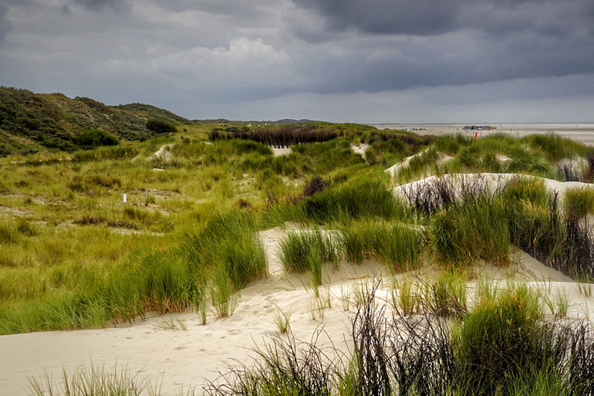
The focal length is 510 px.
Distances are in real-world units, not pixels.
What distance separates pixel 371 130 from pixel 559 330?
34.5 metres

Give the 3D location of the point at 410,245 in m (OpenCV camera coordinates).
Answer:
(1.47, 0.63, 6.55)

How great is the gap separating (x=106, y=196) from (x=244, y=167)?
6752 millimetres

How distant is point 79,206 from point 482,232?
1141 cm

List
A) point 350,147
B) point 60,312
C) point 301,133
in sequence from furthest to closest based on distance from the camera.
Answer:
1. point 301,133
2. point 350,147
3. point 60,312

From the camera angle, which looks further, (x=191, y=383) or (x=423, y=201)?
(x=423, y=201)

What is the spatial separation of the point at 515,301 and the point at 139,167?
1987 centimetres

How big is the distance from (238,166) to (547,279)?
1666 cm

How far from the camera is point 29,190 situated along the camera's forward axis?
16150 mm

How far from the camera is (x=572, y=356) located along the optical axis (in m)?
3.04

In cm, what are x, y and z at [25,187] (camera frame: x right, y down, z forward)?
(-844, -26, 1637)

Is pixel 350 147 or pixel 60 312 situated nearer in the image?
pixel 60 312

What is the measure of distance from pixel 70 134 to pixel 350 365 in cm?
4786

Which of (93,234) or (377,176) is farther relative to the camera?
(377,176)

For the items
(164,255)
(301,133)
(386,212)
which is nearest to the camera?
(164,255)

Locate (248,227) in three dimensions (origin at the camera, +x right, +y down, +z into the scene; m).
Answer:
(-0.78, 0.51, 8.50)

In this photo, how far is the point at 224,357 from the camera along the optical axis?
4440 millimetres

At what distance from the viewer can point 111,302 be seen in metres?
6.00

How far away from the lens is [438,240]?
21.4 feet

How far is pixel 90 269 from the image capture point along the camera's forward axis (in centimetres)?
792

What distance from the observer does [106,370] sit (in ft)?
13.9

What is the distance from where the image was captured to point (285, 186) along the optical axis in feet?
56.0

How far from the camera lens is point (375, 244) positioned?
22.5 ft
